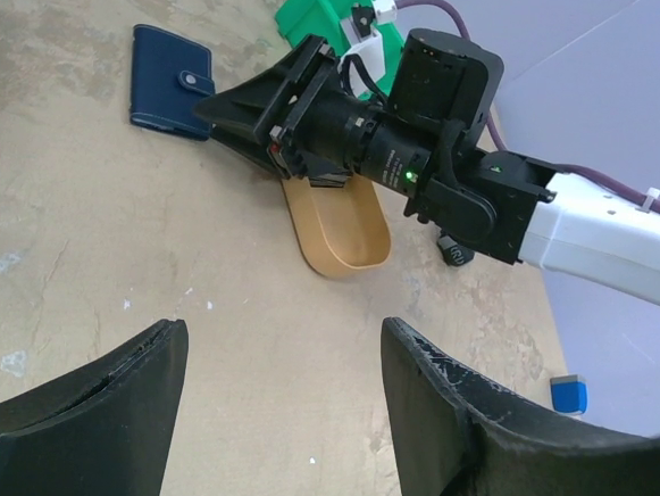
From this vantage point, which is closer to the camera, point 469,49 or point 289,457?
point 469,49

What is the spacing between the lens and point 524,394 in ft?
2.252

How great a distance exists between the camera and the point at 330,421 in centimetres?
45.9

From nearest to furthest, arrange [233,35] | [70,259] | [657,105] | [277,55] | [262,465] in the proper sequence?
[70,259]
[262,465]
[233,35]
[277,55]
[657,105]

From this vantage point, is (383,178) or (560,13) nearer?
(383,178)

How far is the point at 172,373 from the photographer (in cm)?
12.7

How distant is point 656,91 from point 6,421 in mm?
950

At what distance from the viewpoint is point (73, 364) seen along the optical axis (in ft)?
1.089

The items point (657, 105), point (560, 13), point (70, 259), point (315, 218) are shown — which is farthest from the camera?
point (560, 13)

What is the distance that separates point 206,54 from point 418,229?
13.45 inches

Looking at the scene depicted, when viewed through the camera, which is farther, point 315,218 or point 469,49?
point 315,218

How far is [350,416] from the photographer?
475mm

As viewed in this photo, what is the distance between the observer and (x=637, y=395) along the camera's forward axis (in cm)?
72.9

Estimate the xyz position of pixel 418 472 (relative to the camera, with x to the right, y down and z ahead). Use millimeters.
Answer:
(18, 46, 102)

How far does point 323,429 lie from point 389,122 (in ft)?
0.913

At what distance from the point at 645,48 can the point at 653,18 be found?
4.8 cm

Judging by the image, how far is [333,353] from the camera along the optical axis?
48.9 centimetres

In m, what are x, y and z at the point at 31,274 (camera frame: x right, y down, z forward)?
(-0.211, 0.019, 0.333)

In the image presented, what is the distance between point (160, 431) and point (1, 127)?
13.40 inches

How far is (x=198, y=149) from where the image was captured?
0.464 m

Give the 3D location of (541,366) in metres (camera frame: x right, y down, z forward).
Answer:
(0.315, 0.178, 0.742)

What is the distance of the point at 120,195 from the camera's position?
397 millimetres
